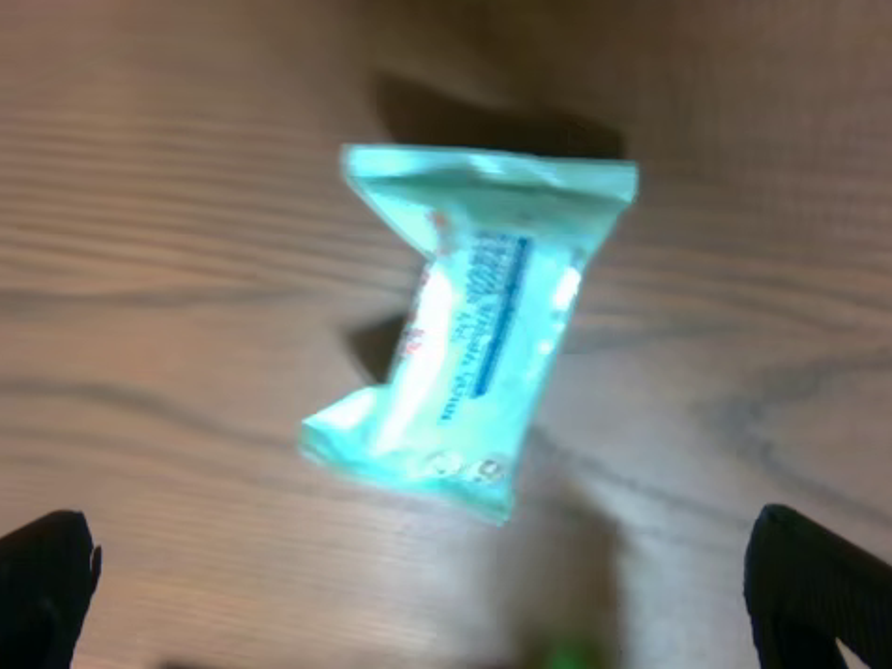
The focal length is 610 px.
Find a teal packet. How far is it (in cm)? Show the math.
Location: (475, 351)
Edges: (441, 495), (493, 152)
Apparent size = sqrt((493 - 441)^2 + (495 - 152)^2) = 347 px
Actual size: about 10.6 cm
Depth = focal length * actual size / apparent size = 610 * 10.6 / 347 = 18.6 cm
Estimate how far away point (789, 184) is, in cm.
18.9
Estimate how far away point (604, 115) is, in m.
0.193
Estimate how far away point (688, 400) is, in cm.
21.5
